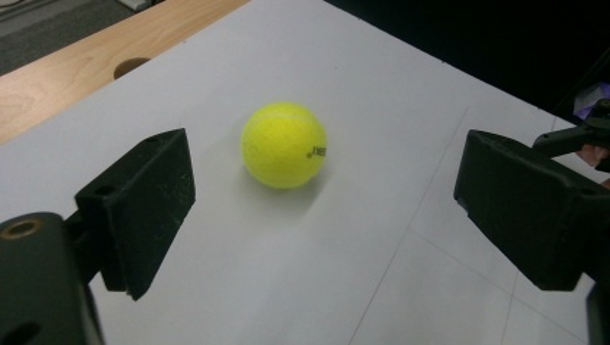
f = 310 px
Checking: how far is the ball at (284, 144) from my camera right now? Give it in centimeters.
Close to 21.4 cm.

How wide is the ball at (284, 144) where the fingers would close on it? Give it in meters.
About 0.061 m across.

